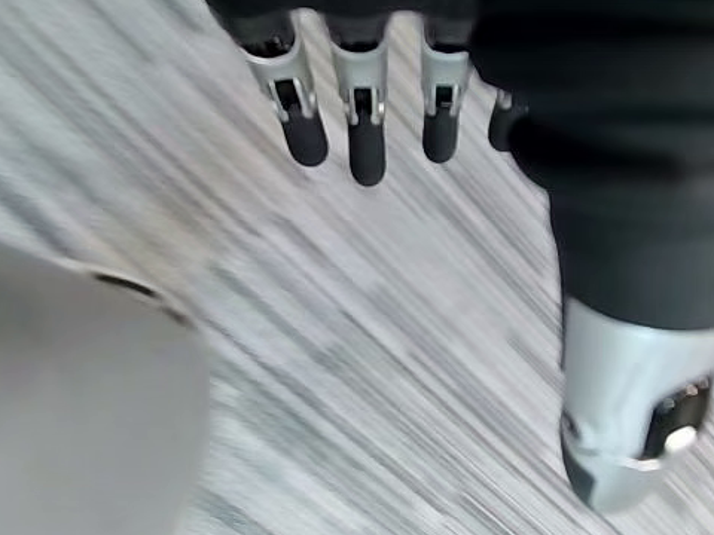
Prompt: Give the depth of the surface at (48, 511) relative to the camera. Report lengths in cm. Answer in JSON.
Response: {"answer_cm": 20.9}

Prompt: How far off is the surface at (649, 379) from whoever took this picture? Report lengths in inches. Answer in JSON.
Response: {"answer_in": 4.0}

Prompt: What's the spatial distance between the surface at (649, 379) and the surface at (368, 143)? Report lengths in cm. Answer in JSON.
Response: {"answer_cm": 13.8}

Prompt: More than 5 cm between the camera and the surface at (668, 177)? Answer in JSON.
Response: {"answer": true}

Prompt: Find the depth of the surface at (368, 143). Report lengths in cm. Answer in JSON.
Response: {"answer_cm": 19.4}

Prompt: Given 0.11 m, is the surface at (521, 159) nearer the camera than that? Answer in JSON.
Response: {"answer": true}

